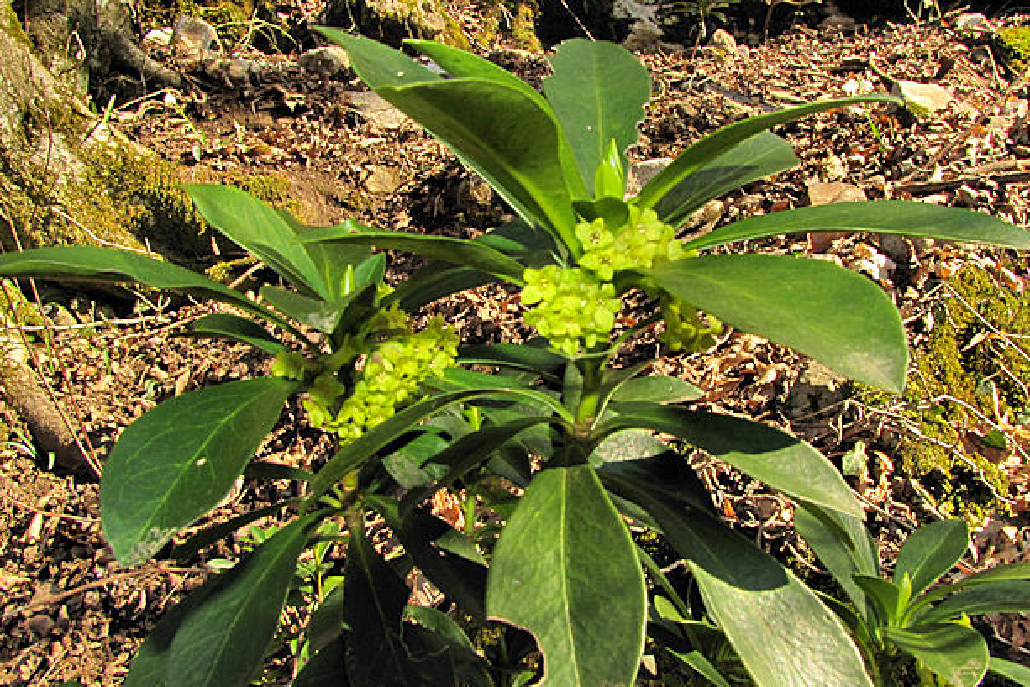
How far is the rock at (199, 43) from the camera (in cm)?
356.4
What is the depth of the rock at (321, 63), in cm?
350.6
